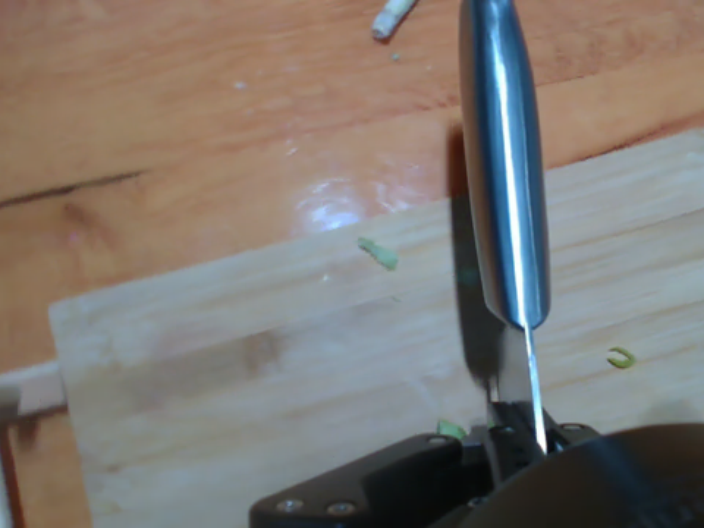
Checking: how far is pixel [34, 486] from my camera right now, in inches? about 11.9 in
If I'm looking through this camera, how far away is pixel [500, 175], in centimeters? about 17.7 cm
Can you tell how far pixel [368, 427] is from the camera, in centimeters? about 28.0 cm
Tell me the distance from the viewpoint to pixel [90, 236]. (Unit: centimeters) about 31.7 cm
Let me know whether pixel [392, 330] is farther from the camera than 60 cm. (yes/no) no
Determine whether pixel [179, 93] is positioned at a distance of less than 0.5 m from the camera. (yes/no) yes
